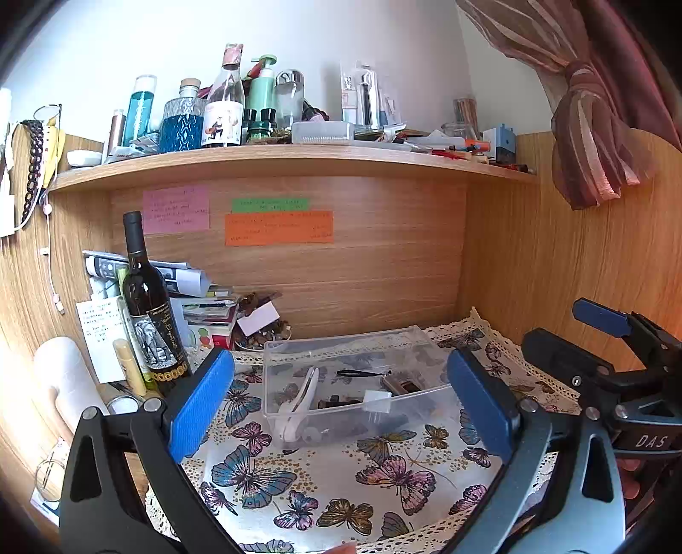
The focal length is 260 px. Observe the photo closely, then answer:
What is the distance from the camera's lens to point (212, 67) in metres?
0.354

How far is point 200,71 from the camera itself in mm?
350

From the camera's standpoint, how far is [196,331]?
369mm

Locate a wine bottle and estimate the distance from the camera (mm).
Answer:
(147,307), 271 mm

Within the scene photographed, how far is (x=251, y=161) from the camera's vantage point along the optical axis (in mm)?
257

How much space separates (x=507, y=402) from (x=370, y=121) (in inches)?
18.67

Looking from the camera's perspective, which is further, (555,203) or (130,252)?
(555,203)

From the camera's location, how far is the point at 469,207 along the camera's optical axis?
540 mm

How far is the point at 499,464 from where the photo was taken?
0.212 m

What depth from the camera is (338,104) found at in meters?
0.446

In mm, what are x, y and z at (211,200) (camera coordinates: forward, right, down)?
(427, -239, -138)

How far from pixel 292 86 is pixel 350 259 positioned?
1.119 ft

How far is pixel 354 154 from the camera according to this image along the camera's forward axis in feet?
0.857

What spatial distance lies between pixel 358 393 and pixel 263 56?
0.583 metres

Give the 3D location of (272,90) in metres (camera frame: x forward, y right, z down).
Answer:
(0.327, -0.108, -0.291)

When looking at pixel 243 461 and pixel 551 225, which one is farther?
pixel 551 225

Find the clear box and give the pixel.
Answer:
(298,349)

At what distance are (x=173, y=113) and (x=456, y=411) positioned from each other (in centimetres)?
55.1

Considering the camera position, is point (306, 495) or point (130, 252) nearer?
point (306, 495)
